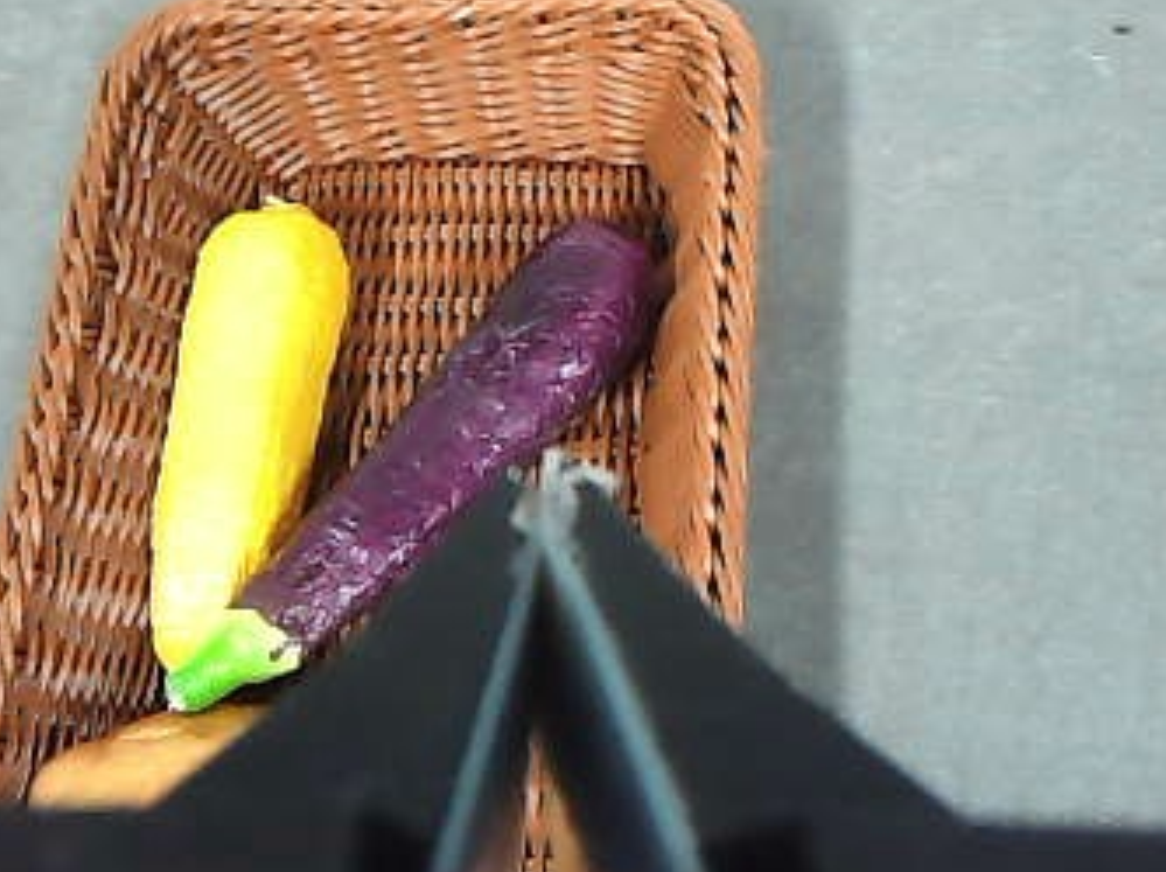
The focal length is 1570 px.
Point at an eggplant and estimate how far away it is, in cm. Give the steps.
Position in the image: (568, 323)
Edge pixels: (182, 708), (645, 245)
Size in pixels = √((645 − 182)² + (708 − 245)²) = 655 px
True size ≈ 16.8 cm
Distance = focal length × true size ÷ size in pixels = 1570 × 16.8 ÷ 655 = 40.3 cm
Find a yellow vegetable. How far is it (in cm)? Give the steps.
Position in the image: (271, 281)
Edge pixels: (194, 648), (289, 206)
Size in pixels = √((289 − 194)² + (648 − 206)²) = 452 px
True size ≈ 12.2 cm
Distance = focal length × true size ÷ size in pixels = 1570 × 12.2 ÷ 452 = 42.4 cm
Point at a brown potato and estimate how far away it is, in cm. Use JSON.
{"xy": [138, 761], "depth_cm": 37.7}
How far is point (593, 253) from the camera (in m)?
0.431
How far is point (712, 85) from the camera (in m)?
0.436
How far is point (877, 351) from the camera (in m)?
0.460
